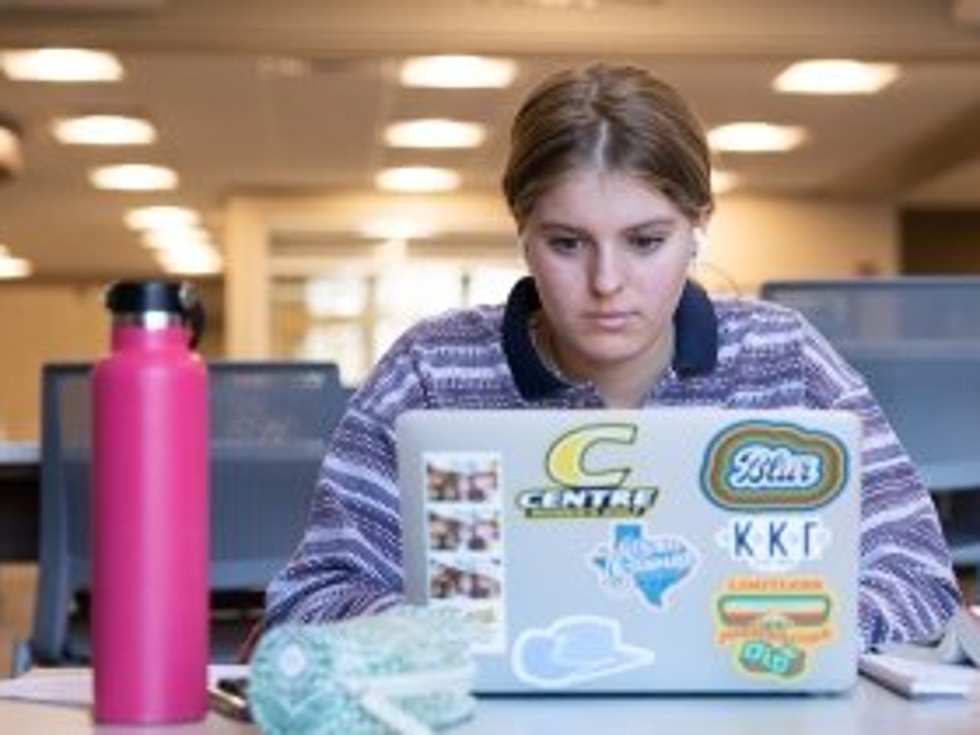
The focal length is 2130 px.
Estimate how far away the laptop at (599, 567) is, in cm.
109.0
